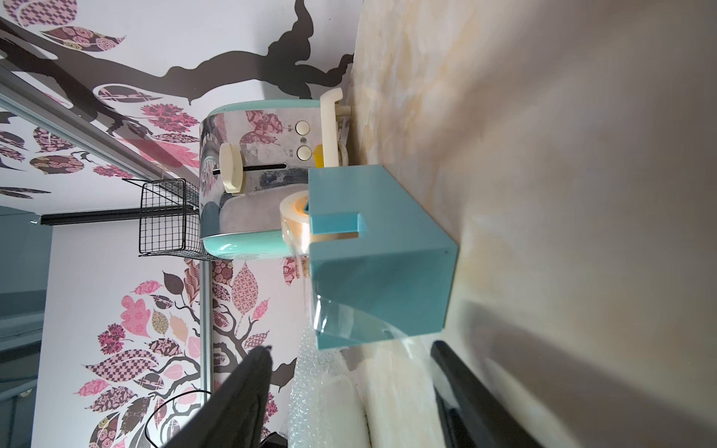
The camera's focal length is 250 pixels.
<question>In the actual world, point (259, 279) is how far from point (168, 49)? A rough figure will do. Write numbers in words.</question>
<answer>Seven hundred sixteen millimetres.</answer>
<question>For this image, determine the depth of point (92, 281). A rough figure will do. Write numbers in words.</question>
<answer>Eight hundred ten millimetres.</answer>
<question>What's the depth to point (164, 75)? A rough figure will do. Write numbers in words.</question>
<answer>Three hundred fifty-eight millimetres.</answer>
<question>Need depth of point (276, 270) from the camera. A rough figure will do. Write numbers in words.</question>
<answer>Nine hundred thirteen millimetres.</answer>
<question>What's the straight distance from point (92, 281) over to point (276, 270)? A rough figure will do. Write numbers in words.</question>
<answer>Five hundred seventy-five millimetres.</answer>
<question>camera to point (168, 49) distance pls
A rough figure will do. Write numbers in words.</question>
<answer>Three hundred nineteen millimetres.</answer>
